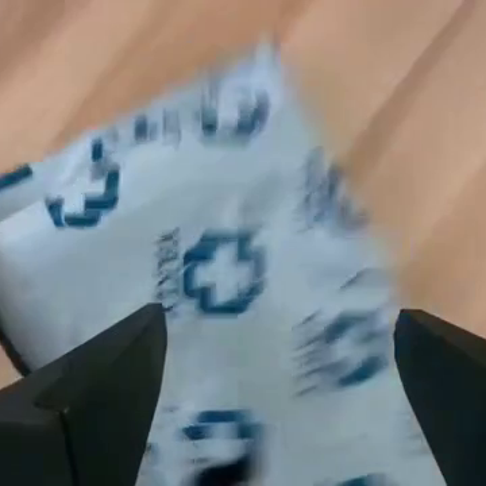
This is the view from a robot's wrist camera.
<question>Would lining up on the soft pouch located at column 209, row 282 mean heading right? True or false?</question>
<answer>false</answer>
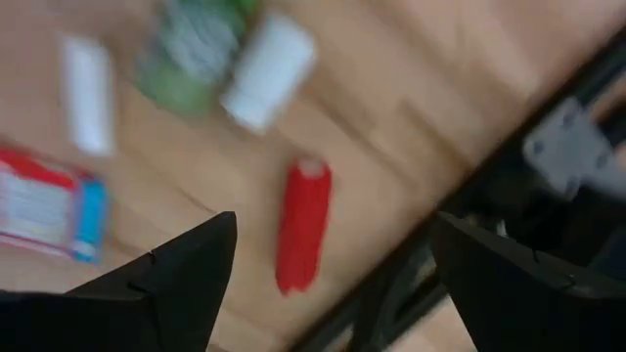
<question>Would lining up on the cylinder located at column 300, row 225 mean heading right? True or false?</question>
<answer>false</answer>
